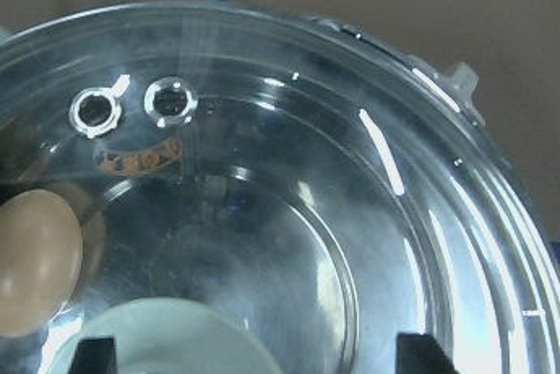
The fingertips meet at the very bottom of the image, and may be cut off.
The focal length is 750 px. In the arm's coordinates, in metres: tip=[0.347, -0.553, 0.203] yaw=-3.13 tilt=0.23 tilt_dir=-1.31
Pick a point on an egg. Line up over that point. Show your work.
Egg: at (30, 243)
Spot straight below the gripper: (252, 339)
Gap right in the image ≈ -0.085 m
Gap up in the image ≈ 0.019 m
Image right, in the arm's axes = (cos(yaw), sin(yaw)) = (cos(-3.13), sin(-3.13)) = (-1.000, -0.012)
Image up, in the arm's axes = (-sin(yaw), cos(yaw)) = (0.012, -1.000)
Move = gap right × image right + gap up × image up = -0.085 × (-1.000, -0.012) + 0.019 × (0.012, -1.000) = (0.085, -0.018) m
Goal = tip + move = (0.347, -0.553) + (0.085, -0.018) = (0.432, -0.571) m
Distance to move = √(0.085² + (-0.018)²) = 0.087 m
Lined up to begin with (within 0.02 m)? 0.087 ≥ 0.02, so no
